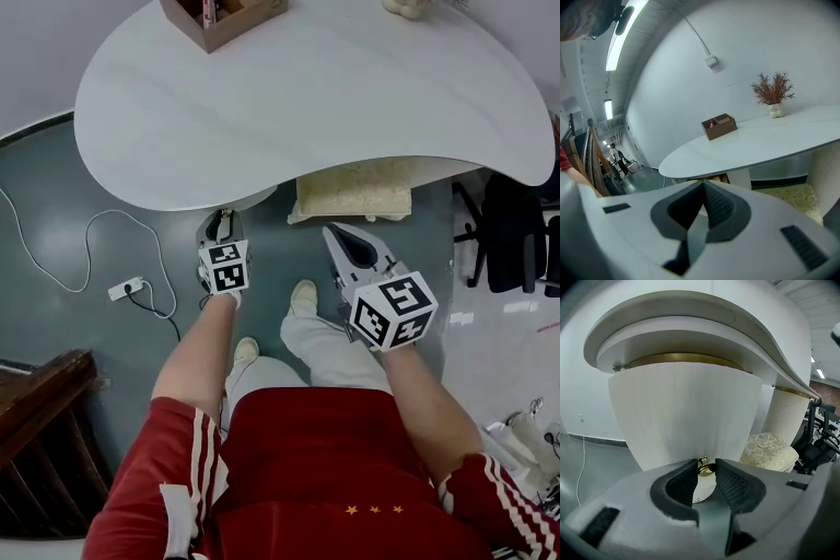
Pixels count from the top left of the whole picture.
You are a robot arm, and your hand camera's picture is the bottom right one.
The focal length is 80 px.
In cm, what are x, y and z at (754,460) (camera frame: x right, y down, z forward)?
(21.9, 16.8, 27.5)

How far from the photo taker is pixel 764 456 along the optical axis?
0.285 m

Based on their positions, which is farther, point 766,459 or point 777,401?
point 777,401

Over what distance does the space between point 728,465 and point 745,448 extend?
33.0cm

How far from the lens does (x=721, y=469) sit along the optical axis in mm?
92

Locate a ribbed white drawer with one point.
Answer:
(684, 411)

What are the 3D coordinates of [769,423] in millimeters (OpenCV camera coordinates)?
(514, 28, 493)

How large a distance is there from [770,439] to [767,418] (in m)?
0.223

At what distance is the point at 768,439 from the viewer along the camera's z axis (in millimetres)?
381

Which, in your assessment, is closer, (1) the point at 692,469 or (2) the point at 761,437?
(1) the point at 692,469

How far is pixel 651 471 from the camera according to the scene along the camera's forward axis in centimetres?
7.2

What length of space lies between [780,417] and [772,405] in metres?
0.113

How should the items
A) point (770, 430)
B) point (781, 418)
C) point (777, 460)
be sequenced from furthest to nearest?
point (770, 430), point (781, 418), point (777, 460)

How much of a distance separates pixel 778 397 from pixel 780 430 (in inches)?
8.77

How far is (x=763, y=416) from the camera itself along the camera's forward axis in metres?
0.804

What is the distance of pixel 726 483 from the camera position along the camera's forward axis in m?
0.081

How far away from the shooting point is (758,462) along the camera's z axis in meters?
0.264

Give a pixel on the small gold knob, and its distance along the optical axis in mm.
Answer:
(705, 468), 101 mm

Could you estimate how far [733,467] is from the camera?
0.262ft
